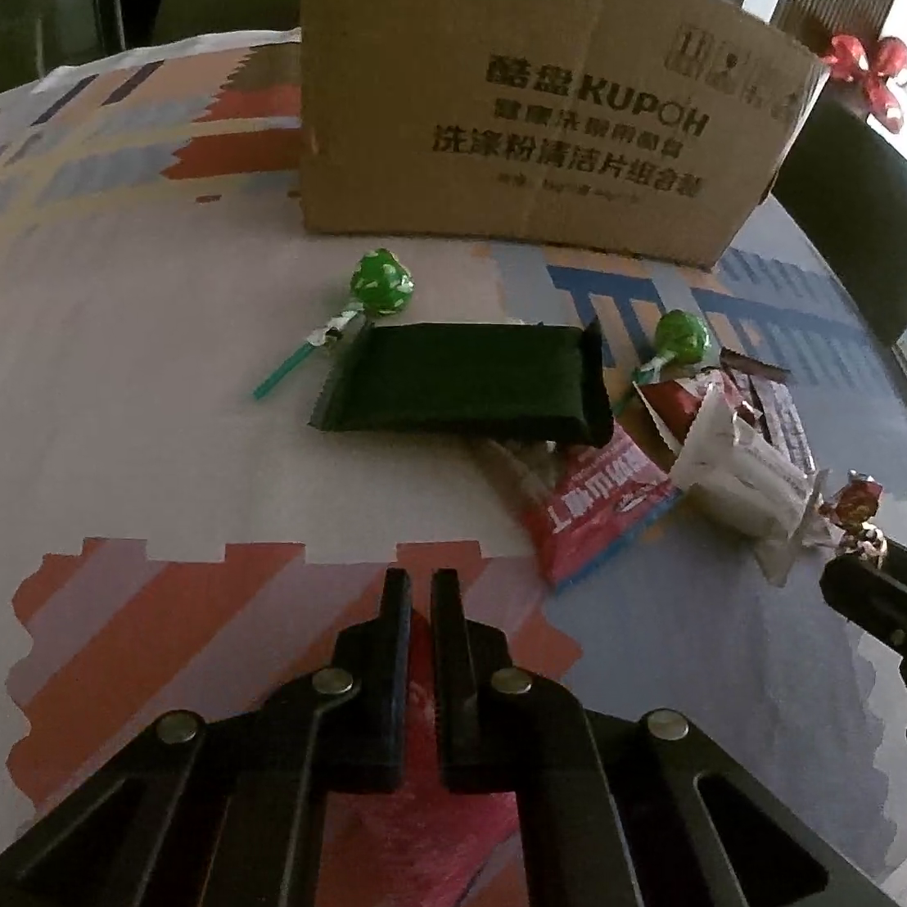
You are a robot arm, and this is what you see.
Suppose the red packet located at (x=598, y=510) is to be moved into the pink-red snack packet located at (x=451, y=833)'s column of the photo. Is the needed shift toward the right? no
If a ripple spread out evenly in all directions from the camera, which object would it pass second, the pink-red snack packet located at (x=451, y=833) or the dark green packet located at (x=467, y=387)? the dark green packet
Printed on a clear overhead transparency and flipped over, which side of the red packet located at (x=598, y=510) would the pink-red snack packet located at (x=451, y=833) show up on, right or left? right
